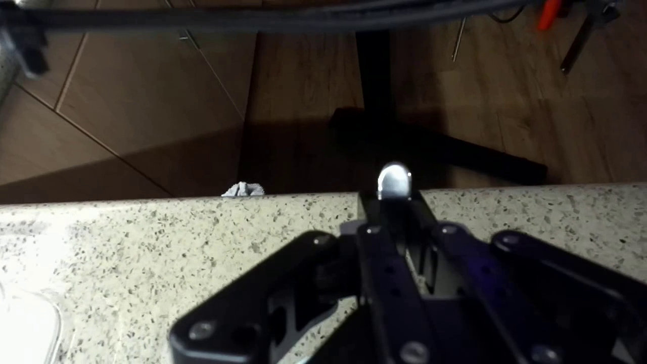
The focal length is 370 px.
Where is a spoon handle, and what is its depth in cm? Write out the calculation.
Position in the image: (394, 181)
Edges: (394, 162), (394, 198)
Size in pixels = 198 - 162 = 36 px
True size: about 1.6 cm
Depth = focal length * true size / size in pixels = 370 * 1.6 / 36 = 16.4 cm
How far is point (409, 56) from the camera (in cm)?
138.8
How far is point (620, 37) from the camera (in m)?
1.276
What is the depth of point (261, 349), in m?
0.087
